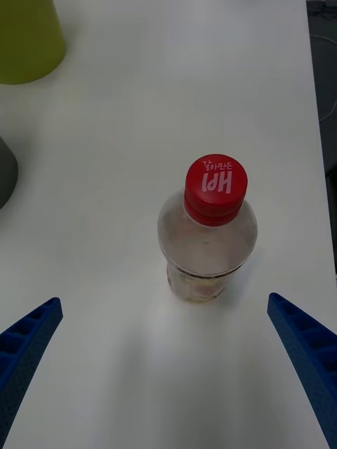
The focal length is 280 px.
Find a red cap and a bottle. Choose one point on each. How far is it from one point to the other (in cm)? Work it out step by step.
Red cap: at (210, 189), depth ≈ 13.2 cm
Bottle: at (201, 237), depth ≈ 16.5 cm
Difference in the image plane ≈ 2.4 cm
Depth difference = 16.5 - 13.2 = 3.3 cm
Straight-line distance = √(difference in the image plane² + depth difference²) = √(2.4² + 3.3²) = 4.1 cm
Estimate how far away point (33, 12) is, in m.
0.396
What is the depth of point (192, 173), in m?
0.137
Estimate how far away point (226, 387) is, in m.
0.278
